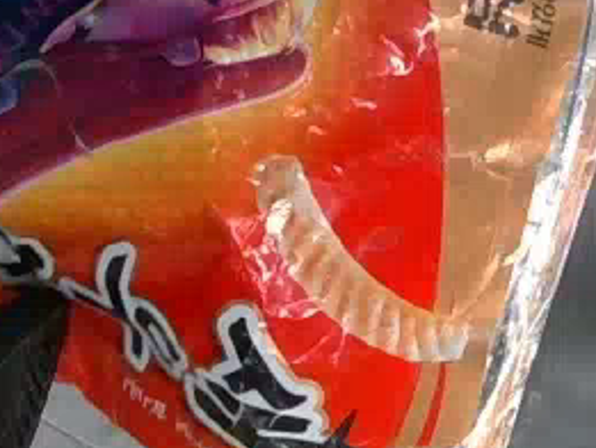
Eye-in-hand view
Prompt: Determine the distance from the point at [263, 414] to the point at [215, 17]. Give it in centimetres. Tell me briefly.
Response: Just about 6.5 centimetres.

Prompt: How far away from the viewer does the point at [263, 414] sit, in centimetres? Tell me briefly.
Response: Depth: 15.3 centimetres.

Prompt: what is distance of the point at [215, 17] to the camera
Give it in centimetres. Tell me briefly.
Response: That's 14.6 centimetres.

